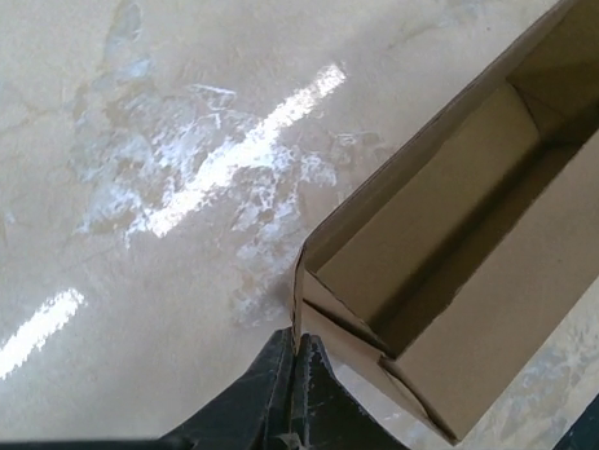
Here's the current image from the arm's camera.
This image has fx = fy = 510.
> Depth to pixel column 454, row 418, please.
16.9 centimeters
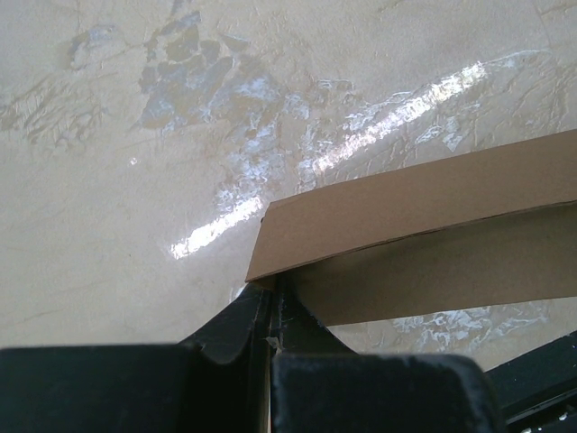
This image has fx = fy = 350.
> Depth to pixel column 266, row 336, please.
8.2 centimeters
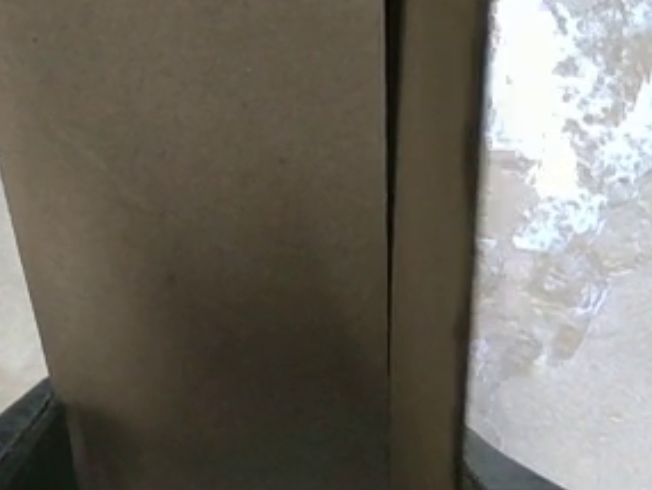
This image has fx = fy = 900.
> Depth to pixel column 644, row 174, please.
21.0 centimeters
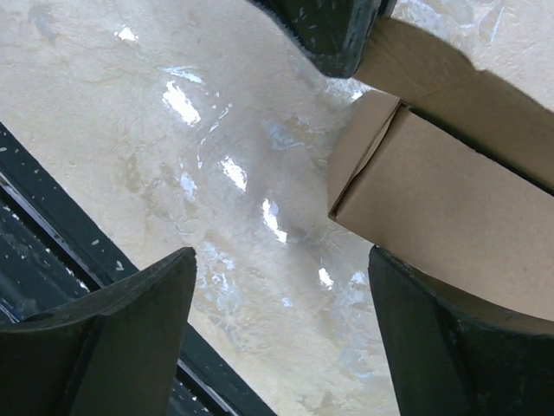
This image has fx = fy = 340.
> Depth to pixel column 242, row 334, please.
25.8 centimeters
